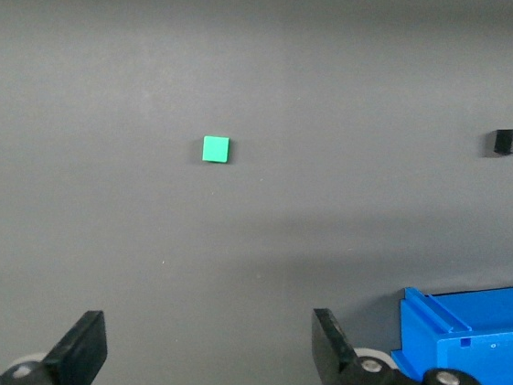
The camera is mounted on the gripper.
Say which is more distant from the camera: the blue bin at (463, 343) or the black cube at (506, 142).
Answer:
The black cube
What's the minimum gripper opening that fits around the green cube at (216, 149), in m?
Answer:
About 0.04 m
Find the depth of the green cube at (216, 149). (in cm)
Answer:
About 52 cm
